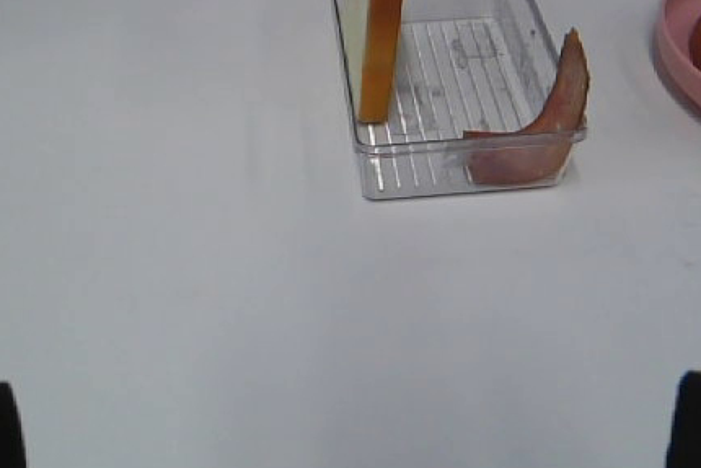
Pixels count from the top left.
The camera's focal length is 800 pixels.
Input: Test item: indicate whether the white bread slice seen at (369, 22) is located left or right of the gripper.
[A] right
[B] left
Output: A
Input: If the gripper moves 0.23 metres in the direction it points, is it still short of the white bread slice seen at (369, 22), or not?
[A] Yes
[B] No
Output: A
